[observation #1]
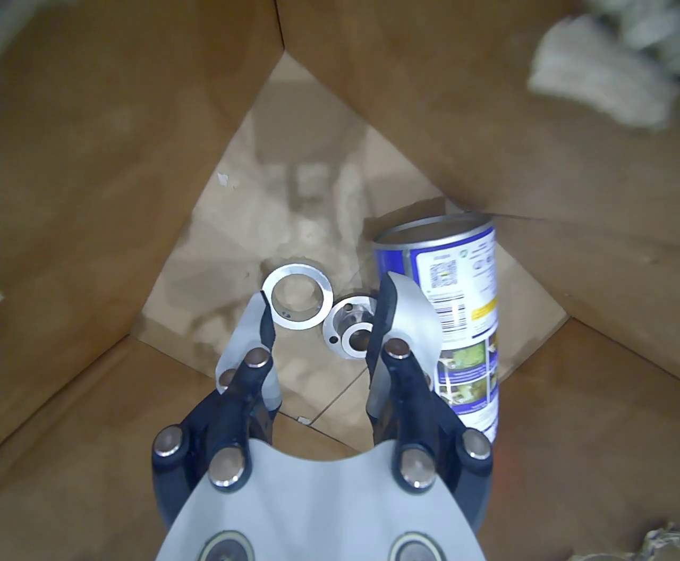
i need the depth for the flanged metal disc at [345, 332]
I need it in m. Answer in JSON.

{"result_m": 0.189}

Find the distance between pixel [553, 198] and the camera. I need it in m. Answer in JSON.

{"result_m": 0.087}

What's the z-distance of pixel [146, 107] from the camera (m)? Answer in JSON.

{"result_m": 0.076}

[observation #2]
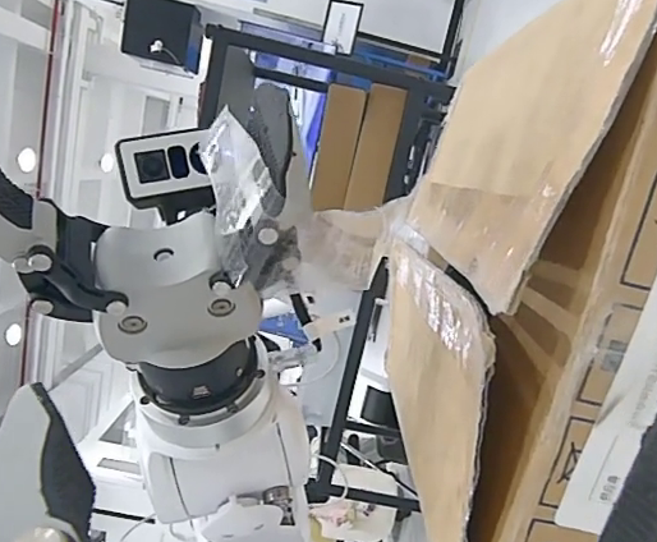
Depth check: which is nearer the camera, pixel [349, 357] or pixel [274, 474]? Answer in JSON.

{"result": "pixel [274, 474]"}

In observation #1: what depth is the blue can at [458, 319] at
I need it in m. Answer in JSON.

{"result_m": 0.138}

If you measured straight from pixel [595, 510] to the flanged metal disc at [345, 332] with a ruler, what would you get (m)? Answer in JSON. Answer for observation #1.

{"result_m": 0.180}

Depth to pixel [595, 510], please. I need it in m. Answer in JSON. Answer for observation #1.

{"result_m": 0.134}

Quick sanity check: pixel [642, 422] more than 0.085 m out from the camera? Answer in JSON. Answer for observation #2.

{"result": true}

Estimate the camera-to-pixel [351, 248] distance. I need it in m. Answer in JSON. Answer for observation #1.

{"result_m": 0.187}

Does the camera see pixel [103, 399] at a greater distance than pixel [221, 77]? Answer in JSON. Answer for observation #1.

{"result": true}

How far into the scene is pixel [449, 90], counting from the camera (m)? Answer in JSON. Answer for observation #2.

{"result_m": 1.042}

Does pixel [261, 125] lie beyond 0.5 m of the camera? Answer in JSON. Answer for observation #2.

{"result": false}

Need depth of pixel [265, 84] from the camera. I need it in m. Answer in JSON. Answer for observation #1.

{"result_m": 0.147}

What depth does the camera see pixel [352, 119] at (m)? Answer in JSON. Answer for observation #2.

{"result_m": 1.072}

